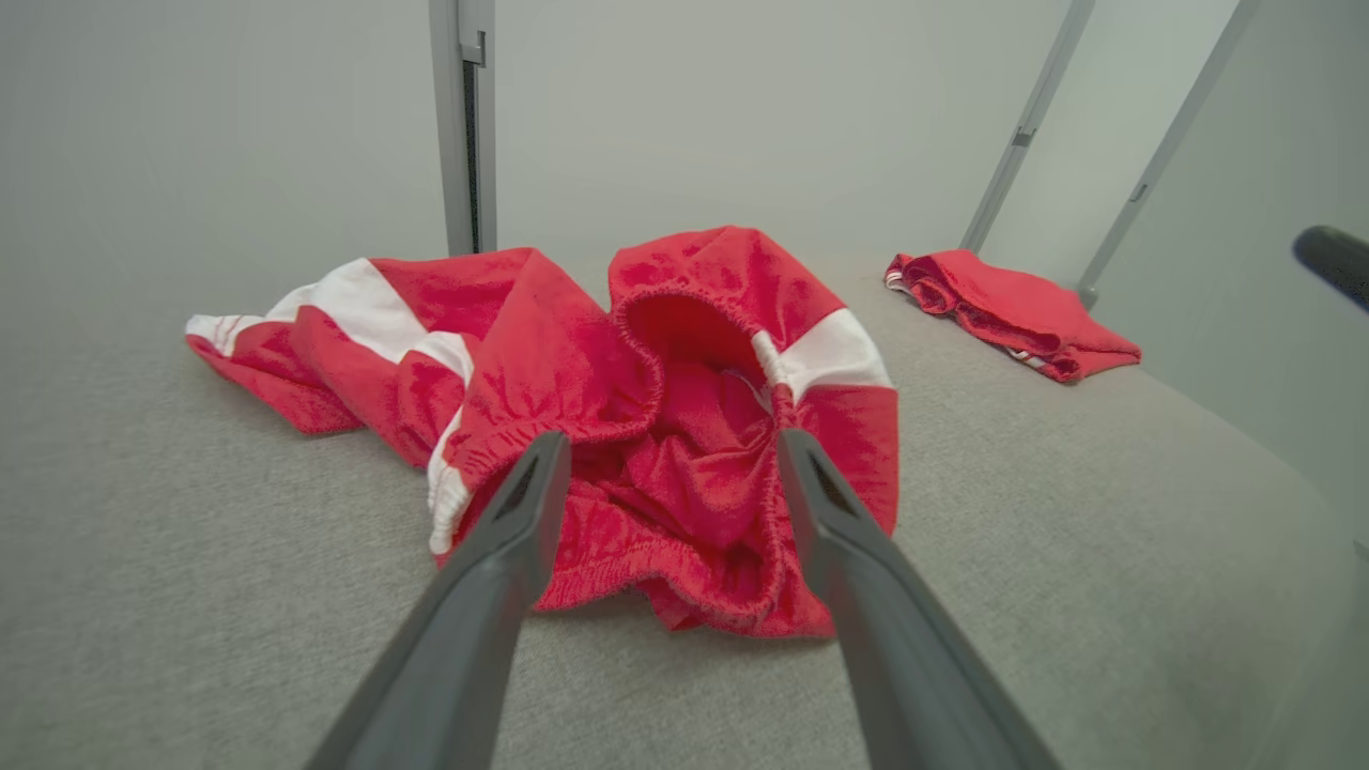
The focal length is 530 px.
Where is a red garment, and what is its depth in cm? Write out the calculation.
Location: (1029, 317)
Opposite edges: (916, 258), (1118, 365)
Span in pixels = √((1118 - 916)² + (365 - 258)²) = 229 px
Real span ≈ 19.3 cm
Distance = focal length × real span / span in pixels = 530 × 19.3 / 229 = 44.7 cm
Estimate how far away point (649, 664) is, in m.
0.17
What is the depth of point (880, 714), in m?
0.06
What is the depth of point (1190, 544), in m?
0.28
